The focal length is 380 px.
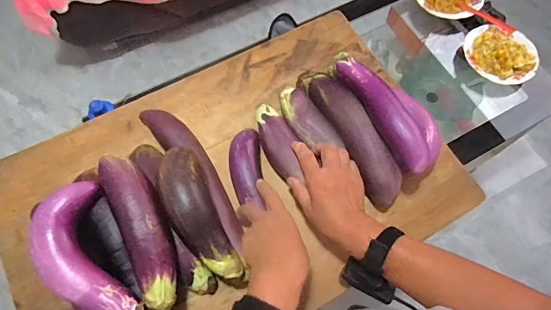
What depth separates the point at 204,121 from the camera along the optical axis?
0.627 m

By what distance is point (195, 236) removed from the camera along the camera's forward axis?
469 mm

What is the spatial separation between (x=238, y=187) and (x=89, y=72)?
1.271 meters

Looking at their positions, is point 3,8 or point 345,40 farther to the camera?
point 3,8

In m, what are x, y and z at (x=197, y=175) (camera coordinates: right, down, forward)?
(-0.102, 0.027, 0.492)

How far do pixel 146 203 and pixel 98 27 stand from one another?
1.158m

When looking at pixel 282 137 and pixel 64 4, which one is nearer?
pixel 282 137

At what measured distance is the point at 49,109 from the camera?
1493mm

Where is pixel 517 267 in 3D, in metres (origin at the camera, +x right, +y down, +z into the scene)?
(0.794, 0.369, 1.239)

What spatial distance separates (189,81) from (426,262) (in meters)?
0.463

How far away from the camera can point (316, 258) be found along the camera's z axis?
54.2cm

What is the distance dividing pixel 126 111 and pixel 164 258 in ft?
0.917

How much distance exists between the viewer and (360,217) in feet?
1.589

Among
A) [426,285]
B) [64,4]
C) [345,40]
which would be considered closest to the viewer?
[426,285]

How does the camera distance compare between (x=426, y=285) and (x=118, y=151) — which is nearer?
(x=426, y=285)

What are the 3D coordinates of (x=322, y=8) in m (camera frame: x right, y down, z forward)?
(0.209, -0.650, 1.680)

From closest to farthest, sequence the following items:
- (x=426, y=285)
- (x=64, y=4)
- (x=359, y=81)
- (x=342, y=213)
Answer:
(x=426, y=285) → (x=342, y=213) → (x=359, y=81) → (x=64, y=4)

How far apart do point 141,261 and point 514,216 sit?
1305 mm

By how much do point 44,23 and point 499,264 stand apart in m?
1.706

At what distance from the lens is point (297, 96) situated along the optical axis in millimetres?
585

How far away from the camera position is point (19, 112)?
4.917 feet

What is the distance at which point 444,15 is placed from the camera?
107.6cm

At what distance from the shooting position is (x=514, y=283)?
37.8cm
